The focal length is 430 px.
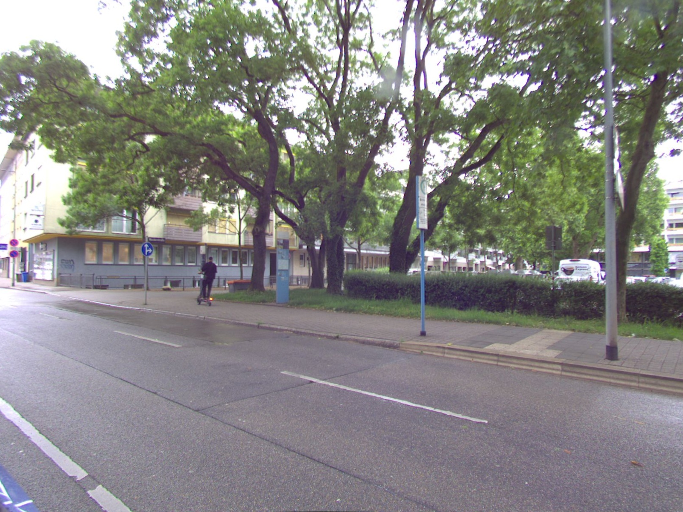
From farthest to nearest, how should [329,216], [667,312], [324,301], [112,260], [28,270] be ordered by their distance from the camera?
1. [28,270]
2. [112,260]
3. [329,216]
4. [324,301]
5. [667,312]

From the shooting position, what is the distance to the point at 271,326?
11.3m

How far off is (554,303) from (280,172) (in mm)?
15300

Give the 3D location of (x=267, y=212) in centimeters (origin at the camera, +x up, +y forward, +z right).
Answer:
(203, 2039, -360)

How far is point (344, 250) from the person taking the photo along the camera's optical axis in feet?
67.8

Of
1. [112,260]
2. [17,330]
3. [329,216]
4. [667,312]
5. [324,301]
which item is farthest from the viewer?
[112,260]

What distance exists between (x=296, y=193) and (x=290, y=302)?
9.08 m

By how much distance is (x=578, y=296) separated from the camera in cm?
1296

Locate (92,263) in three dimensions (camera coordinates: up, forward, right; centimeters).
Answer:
(-60, 3336, -1989)

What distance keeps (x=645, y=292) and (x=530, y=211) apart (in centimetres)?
1420

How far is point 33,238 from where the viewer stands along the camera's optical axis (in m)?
33.6

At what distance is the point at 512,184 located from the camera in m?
27.0

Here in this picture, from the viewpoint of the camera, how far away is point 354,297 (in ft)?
57.5

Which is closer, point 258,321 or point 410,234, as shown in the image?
point 258,321

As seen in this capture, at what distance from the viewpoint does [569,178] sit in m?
23.5

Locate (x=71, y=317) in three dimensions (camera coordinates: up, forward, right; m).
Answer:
(-1.90, 13.27, -8.61)

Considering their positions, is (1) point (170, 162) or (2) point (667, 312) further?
(1) point (170, 162)

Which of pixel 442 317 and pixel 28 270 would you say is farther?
pixel 28 270

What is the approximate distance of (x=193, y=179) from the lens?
77.8 ft

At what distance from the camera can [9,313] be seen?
13923 mm

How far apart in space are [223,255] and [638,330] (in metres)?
43.8

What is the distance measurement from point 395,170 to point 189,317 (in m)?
13.8

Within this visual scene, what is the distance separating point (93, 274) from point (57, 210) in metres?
5.58
